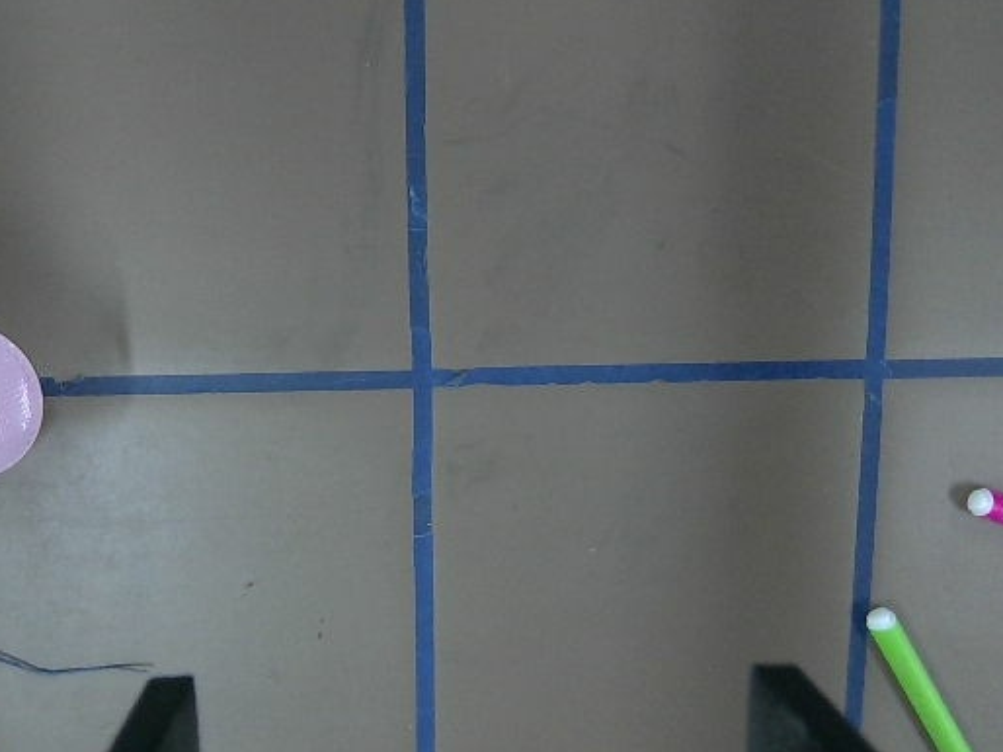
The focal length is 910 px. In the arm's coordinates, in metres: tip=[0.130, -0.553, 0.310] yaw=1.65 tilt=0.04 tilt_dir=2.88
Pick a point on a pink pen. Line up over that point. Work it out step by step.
Pink pen: pixel (992, 504)
Where the gripper would land: (417, 430)
Gap right in the image ~ 0.300 m
Gap up in the image ~ -0.045 m
Image right, in the arm's axes = (cos(yaw), sin(yaw)) = (cos(1.65), sin(1.65)) = (-0.079, 0.997)
Image up, in the arm's axes = (-sin(yaw), cos(yaw)) = (-0.997, -0.079)
Move = gap right * image right + gap up * image up = 0.300 * (-0.079, 0.997) + (-0.045) * (-0.997, -0.079) = (0.021, 0.303) m
Target = tip + move = (0.130, -0.553) + (0.021, 0.303) = (0.151, -0.250) m
Distance to move = sqrt(0.021**2 + 0.303**2) = 0.304 m
Already lined up (within 0.02 m)? 0.304 >= 0.02, so no
